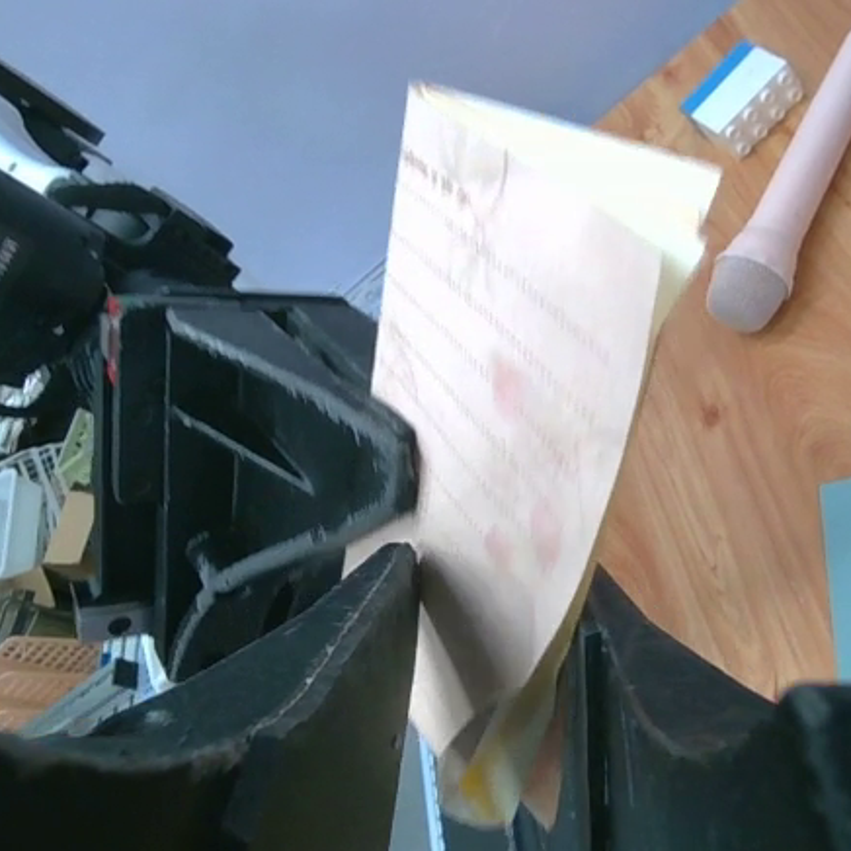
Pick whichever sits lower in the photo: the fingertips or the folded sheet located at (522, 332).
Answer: The fingertips
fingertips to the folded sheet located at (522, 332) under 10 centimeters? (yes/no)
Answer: Yes
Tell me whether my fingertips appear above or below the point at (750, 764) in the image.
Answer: Above
